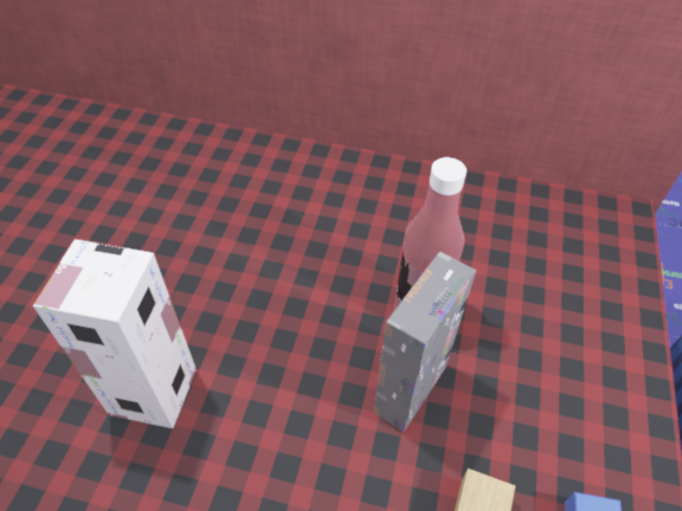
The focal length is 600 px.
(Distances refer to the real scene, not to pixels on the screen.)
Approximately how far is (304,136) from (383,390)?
455mm

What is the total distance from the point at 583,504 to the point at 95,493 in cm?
45.7

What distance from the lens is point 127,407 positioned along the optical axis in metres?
0.596

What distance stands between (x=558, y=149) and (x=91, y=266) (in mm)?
608

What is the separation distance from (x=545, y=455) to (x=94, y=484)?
0.447m

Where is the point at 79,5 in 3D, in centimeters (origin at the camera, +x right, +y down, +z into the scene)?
(-35.8, -34.4, 81.8)

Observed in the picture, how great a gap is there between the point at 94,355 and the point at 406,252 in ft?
1.004

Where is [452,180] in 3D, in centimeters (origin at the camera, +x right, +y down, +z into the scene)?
(9.8, -6.6, 52.1)

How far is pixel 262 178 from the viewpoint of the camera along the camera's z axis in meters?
0.847

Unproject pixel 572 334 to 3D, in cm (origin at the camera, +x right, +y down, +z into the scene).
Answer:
(26.9, 9.1, 69.4)

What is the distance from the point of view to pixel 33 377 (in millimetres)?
651

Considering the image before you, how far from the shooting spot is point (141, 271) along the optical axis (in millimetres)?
485

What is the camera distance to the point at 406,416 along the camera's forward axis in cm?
58.9

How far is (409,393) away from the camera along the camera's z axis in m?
0.551

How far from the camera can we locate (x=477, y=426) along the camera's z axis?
623mm

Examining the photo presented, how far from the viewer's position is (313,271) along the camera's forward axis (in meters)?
0.746

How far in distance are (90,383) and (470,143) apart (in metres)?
0.568

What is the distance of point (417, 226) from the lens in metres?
0.580
